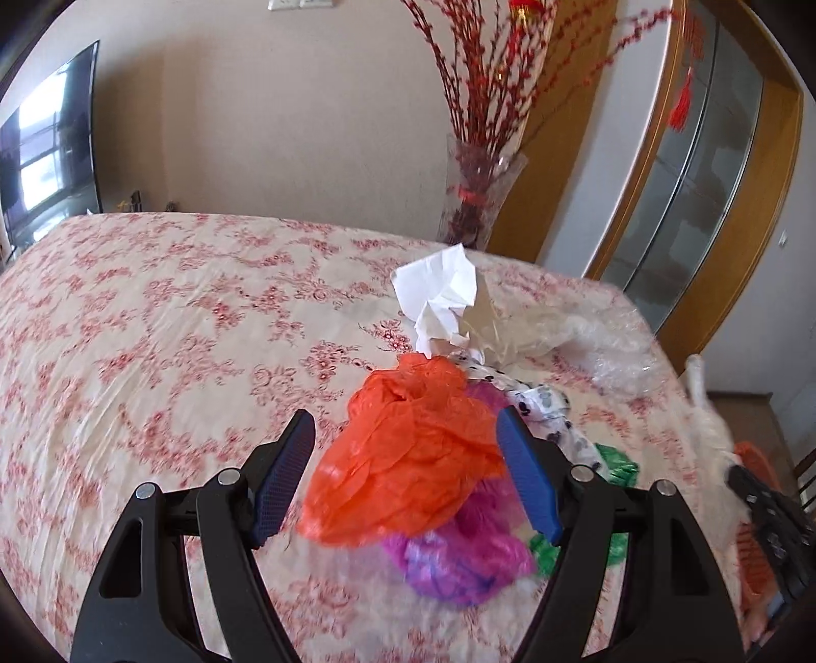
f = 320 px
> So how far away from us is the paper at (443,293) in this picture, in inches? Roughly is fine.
9 in
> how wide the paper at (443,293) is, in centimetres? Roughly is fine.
6 cm
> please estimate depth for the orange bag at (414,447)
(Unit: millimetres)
129 mm
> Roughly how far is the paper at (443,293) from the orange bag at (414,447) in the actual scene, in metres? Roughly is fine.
0.13 m
